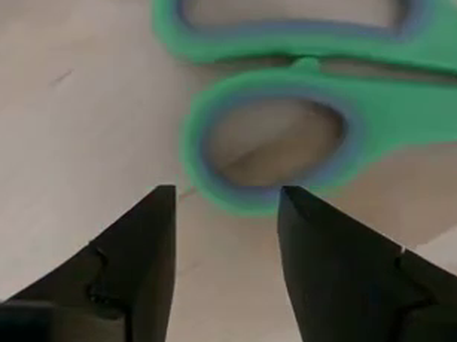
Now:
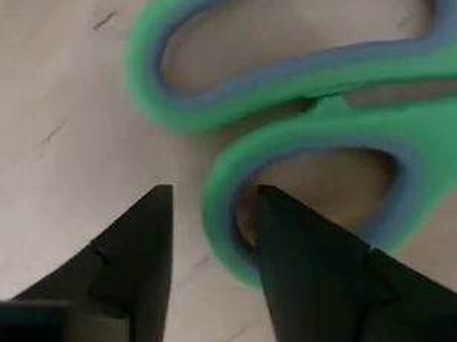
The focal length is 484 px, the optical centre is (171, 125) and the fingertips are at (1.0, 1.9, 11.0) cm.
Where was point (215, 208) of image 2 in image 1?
[199, 140]
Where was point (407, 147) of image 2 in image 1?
[357, 113]
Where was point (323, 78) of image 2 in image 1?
[307, 40]
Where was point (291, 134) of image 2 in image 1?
[271, 81]
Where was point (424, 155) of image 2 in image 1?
[370, 123]
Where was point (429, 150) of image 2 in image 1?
[374, 120]
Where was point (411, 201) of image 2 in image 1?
[350, 157]
